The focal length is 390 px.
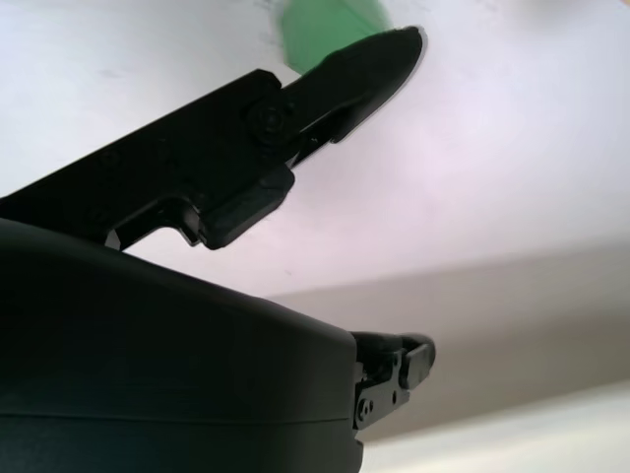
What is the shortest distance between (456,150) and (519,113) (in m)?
0.07

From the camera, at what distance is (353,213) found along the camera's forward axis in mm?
512

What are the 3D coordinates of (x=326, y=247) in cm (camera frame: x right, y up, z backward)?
(0.5, -1.6, -58.6)

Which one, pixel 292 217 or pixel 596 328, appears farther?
pixel 596 328

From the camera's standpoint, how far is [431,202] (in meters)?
0.53

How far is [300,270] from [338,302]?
0.698 ft

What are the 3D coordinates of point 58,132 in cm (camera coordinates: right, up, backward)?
(-20.3, 8.0, -29.3)

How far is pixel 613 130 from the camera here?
1.488 ft

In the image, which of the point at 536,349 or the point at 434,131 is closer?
the point at 434,131

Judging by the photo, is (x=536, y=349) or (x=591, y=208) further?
(x=536, y=349)

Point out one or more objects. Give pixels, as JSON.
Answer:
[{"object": "green block", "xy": [330, 24]}]

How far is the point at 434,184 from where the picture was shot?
48.4 centimetres

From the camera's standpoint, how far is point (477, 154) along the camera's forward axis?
1.456ft

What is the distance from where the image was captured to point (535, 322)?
98.5cm

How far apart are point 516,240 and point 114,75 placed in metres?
0.68

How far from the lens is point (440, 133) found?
15.62 inches

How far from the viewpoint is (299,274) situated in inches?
26.01

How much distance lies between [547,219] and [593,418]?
49.5 centimetres
